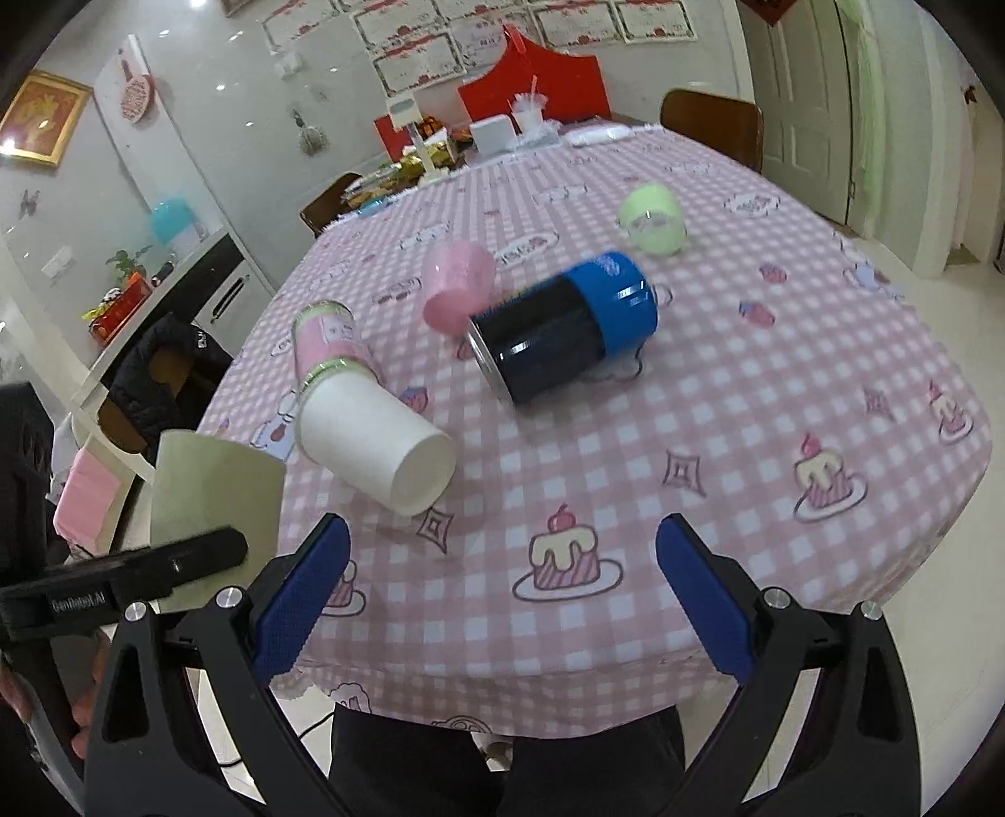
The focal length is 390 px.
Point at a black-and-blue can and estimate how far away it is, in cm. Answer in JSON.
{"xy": [535, 341], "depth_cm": 21.7}
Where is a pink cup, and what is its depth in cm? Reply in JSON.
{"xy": [458, 276], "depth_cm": 29.9}
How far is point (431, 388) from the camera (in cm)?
30.0
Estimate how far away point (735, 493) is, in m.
0.175
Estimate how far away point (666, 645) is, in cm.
14.1
